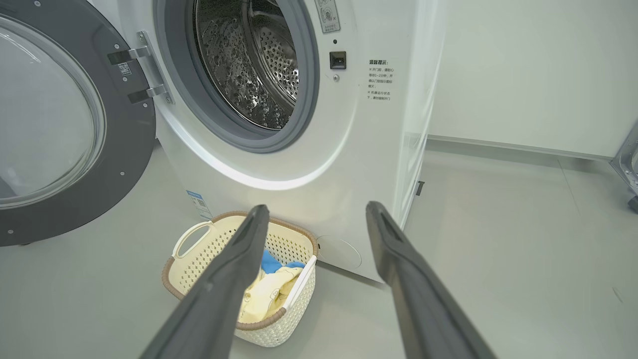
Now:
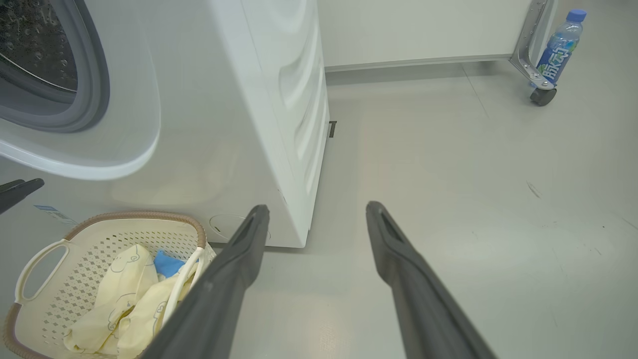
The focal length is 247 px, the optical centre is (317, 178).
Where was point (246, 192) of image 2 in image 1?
[363, 223]
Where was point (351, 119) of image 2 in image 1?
[438, 184]
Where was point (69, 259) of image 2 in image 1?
[209, 236]
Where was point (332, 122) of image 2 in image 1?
[420, 182]
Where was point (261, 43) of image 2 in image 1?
[412, 127]
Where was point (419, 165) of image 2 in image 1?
[502, 242]
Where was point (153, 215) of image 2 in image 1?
[278, 222]
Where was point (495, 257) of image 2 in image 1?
[569, 348]
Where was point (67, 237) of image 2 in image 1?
[212, 220]
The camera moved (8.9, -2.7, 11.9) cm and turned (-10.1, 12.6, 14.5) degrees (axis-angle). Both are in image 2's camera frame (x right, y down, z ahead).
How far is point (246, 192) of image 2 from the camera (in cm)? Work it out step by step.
In image 1: (363, 223)
Lens distortion: small
Corrected for the turn = (363, 223) rotated by (10.1, -12.6, -14.5) degrees = (312, 173)
Shift in x = 312 - 246 = 66 px
Pixels from centre = 312 - 317 = -5 px
Depth = (focal length × move right - pixels from centre × move ahead) / shift = (247 × 8.9 - (-5) × 11.9) / 66 = (2198.3 - (-59.5)) / 66 = 2257.8 / 66 = 34.2 cm
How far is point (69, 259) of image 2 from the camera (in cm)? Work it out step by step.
In image 1: (209, 236)
Lens distortion: too large to triangulate
Depth ≈ 41.1 cm
